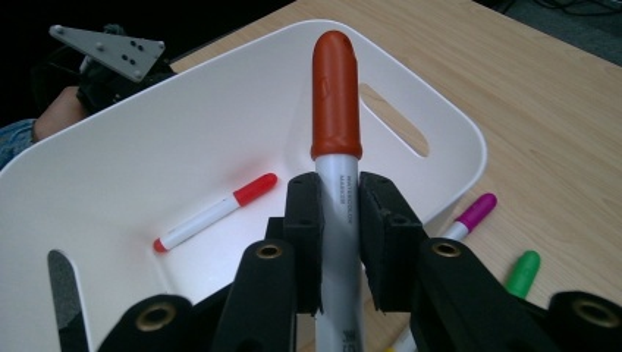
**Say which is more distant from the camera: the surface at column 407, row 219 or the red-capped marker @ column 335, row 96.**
The red-capped marker @ column 335, row 96

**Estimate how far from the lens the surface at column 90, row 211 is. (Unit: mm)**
Approx. 250 millimetres

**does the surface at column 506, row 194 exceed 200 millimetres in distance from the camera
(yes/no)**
Yes

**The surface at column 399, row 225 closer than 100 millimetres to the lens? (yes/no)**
Yes

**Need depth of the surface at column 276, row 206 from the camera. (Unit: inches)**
Approx. 12.6 inches

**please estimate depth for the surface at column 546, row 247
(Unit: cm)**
Approx. 27.9 centimetres

